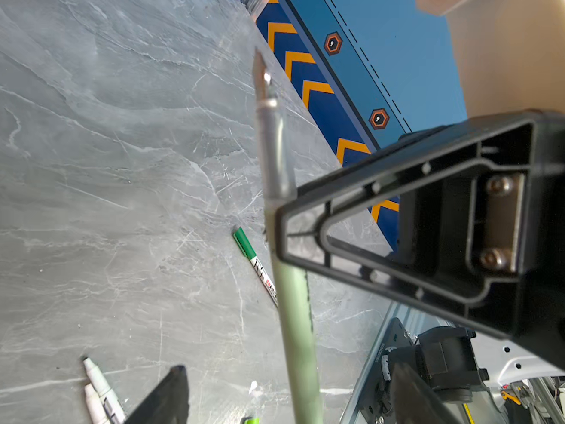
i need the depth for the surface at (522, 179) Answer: 8.2 centimetres
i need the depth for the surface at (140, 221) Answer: 31.4 centimetres
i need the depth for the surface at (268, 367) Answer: 33.9 centimetres
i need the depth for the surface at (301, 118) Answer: 64.2 centimetres
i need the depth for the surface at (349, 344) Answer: 44.4 centimetres
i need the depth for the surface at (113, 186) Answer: 31.1 centimetres
